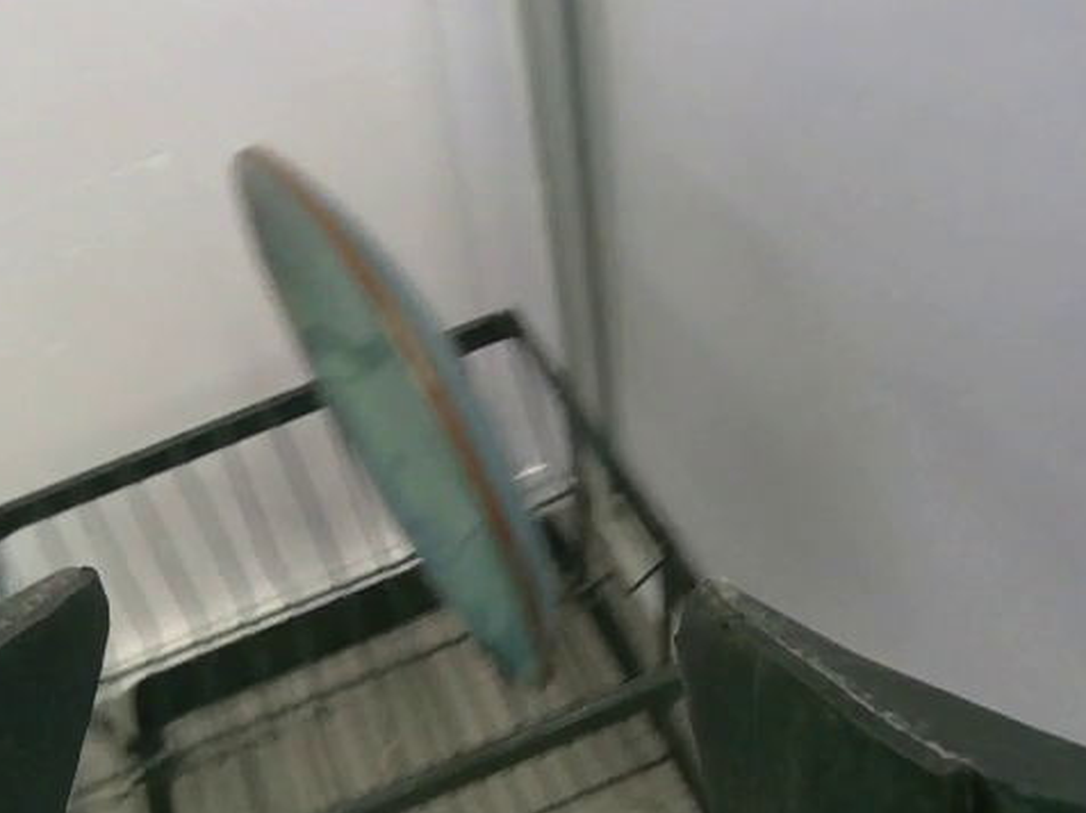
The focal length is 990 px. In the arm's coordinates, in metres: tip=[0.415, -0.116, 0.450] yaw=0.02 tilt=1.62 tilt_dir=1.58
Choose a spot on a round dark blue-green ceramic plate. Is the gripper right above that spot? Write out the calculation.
Round dark blue-green ceramic plate: at (401, 351)
Where the gripper would land: below the image
Error right in the image ~ -0.010 m
Error up in the image ~ 0.119 m
Image right, in the arm's axes = (cos(yaw), sin(yaw)) = (cos(0.02), sin(0.02)) = (1.000, 0.020)
Image up, in the arm's axes = (-sin(yaw), cos(yaw)) = (-0.020, 1.000)
Move = error right * image right + error up * image up = -0.010 * (1.000, 0.020) + 0.119 * (-0.020, 1.000) = (-0.012, 0.119) m
Target = tip + move = (0.415, -0.116) + (-0.012, 0.119) = (0.403, 0.003) m
Distance to move = sqrt((-0.012)**2 + 0.119**2) = 0.120 m
Lined up (within 0.02 m)? 0.120 >= 0.02, so no
